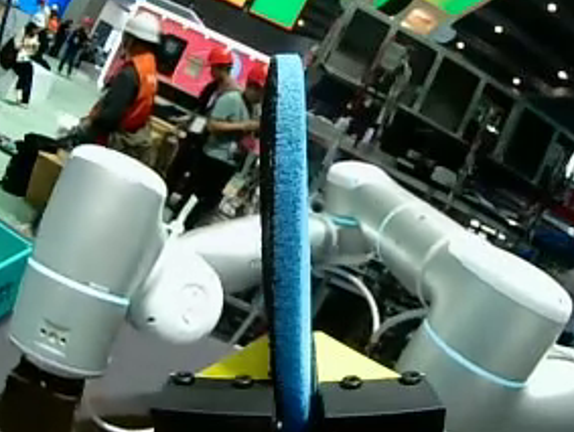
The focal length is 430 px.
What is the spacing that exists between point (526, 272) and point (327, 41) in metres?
2.147

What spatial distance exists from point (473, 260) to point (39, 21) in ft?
19.394

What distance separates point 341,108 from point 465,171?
0.858 m

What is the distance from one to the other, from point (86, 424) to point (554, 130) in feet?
9.138

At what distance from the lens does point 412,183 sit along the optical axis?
234.7cm

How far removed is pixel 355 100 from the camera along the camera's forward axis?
2334 millimetres

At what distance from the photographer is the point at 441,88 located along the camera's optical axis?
7.433 feet

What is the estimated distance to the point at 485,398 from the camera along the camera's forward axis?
0.313 m

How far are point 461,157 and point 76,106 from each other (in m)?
5.005

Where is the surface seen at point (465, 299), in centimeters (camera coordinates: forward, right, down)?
(34.3, 15.2, 7.4)

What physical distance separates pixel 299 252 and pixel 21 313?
0.307m

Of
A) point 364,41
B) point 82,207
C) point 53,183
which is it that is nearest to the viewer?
point 82,207

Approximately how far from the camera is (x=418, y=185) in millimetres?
2352

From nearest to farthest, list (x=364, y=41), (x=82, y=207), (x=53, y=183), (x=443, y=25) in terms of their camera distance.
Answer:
(x=82, y=207)
(x=364, y=41)
(x=53, y=183)
(x=443, y=25)

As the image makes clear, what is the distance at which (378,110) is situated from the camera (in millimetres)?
2362

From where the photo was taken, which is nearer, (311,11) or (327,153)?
(327,153)

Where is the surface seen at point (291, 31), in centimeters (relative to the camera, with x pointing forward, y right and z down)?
(664.8, 3.7, -303.9)

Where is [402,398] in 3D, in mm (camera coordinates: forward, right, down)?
(80, 23, 38)

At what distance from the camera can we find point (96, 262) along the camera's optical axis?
1.004 ft

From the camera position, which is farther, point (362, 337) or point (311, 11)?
point (311, 11)

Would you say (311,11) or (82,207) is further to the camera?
(311,11)

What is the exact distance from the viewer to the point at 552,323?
0.305 m

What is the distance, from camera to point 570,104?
600.0 cm
